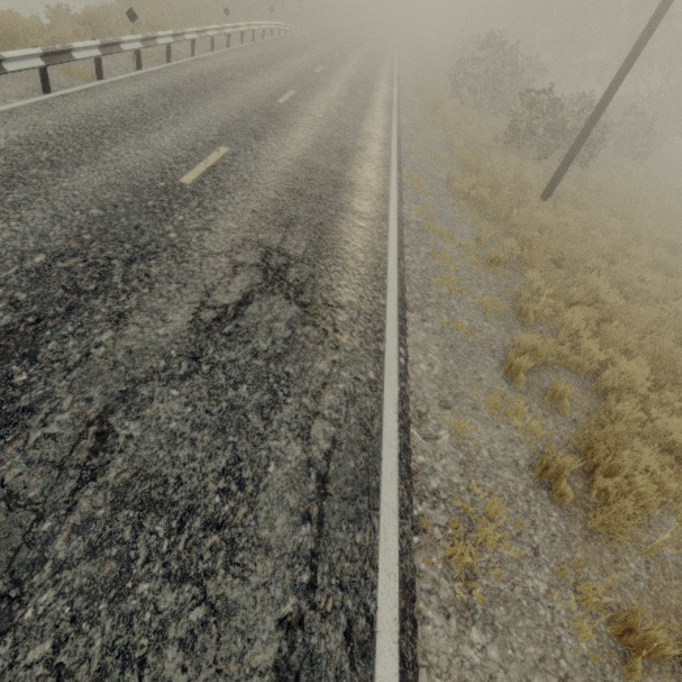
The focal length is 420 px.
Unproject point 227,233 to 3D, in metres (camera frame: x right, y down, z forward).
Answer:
(-1.63, -1.54, 6.15)

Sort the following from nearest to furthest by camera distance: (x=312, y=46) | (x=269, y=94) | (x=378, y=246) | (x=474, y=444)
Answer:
(x=474, y=444)
(x=378, y=246)
(x=269, y=94)
(x=312, y=46)

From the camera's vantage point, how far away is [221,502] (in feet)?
10.2

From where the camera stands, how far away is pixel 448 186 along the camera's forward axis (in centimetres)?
1198

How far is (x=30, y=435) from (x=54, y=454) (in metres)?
0.25

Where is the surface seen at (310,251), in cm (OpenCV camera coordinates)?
(-46, -135, 646)

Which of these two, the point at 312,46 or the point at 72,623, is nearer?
the point at 72,623

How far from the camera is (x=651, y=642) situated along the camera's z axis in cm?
309

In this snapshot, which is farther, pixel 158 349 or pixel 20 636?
pixel 158 349

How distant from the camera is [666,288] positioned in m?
9.45

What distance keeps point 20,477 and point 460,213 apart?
10.0 metres

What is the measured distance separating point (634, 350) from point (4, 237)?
9138mm

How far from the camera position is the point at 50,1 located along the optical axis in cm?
1845

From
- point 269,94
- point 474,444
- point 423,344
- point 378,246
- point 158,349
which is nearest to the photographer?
point 158,349

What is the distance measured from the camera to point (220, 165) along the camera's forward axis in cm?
797

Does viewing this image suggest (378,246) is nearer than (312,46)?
Yes

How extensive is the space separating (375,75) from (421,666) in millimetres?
26695

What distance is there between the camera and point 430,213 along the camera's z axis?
9861 millimetres

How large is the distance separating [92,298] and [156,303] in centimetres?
60

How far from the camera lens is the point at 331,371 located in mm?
4568

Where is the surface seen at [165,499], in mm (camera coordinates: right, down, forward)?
(-1278, 1160, 3001)

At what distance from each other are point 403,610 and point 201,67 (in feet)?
53.0
